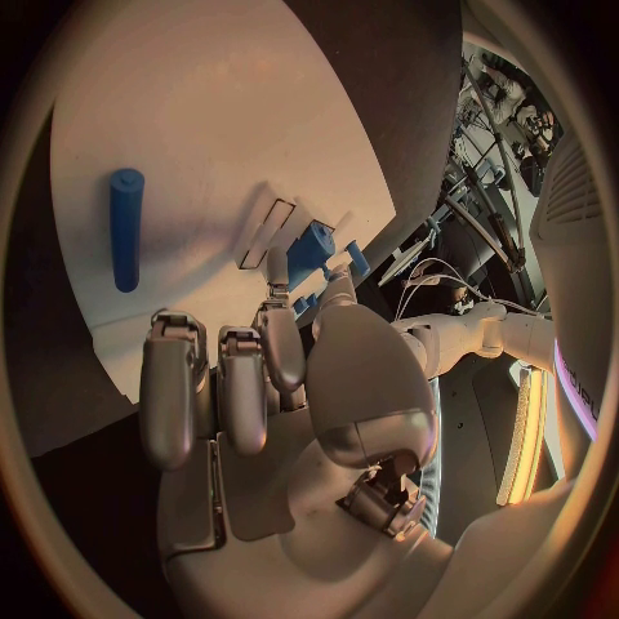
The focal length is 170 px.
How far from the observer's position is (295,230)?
0.126 metres

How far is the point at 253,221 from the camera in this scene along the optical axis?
109 millimetres

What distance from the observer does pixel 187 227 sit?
0.085 metres

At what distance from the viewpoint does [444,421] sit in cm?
178.0

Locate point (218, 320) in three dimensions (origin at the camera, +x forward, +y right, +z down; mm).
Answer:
(187, -100, 11)

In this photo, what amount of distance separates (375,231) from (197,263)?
0.279 metres

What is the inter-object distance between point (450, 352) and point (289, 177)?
40.7 centimetres

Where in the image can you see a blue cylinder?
[124, 228]

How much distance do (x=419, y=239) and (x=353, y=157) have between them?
1.614 meters

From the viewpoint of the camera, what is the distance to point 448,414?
1.797m

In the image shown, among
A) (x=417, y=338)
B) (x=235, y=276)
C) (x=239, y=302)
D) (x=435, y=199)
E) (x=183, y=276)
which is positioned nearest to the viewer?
(x=183, y=276)

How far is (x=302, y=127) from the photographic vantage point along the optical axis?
0.079 meters

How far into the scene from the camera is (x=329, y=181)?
0.127 metres

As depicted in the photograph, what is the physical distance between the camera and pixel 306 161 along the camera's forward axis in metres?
0.101

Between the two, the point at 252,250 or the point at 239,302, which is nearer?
the point at 252,250

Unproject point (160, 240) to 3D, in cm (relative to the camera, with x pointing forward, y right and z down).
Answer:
(7.7, -8.3, -3.2)

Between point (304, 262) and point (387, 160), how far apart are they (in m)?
0.130

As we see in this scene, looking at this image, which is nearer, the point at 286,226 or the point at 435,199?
the point at 286,226
